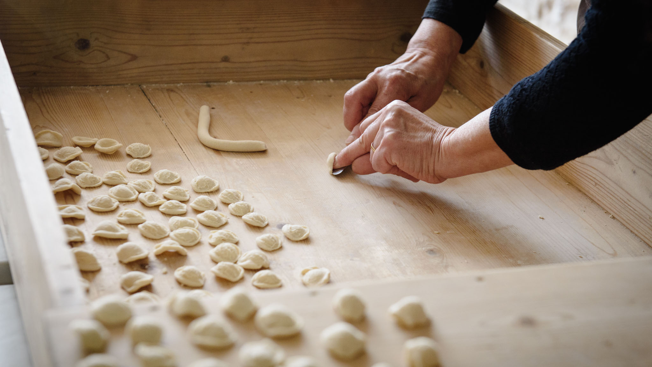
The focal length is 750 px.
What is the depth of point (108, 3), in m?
0.94
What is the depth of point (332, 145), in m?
0.92
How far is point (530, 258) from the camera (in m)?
0.76
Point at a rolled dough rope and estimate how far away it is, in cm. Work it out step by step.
Position in the image: (222, 142)
Opposite edges: (197, 125), (266, 149)
Span in pixels = √((266 - 197)² + (149 - 125)²) = 73 px
True span ≈ 8.5 cm
Depth = focal length × true span / span in pixels = 750 × 8.5 / 73 = 87.3 cm
